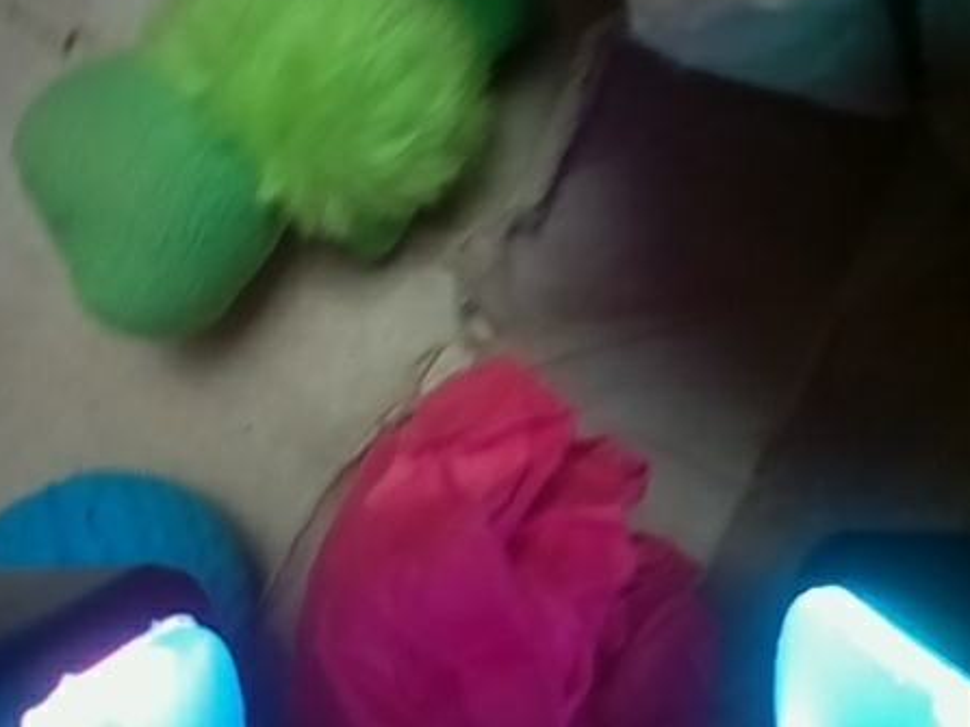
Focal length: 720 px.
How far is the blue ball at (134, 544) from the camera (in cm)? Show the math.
Real span: about 3.4 cm
Edge pixels: (12, 506), (254, 581)
Apparent span = sqrt((254 - 12)^2 + (581 - 506)^2) = 253 px
Depth = focal length * real span / apparent span = 720 * 3.4 / 253 = 9.7 cm
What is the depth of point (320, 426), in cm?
11.4
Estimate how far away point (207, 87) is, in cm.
8.4
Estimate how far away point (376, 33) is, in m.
0.084
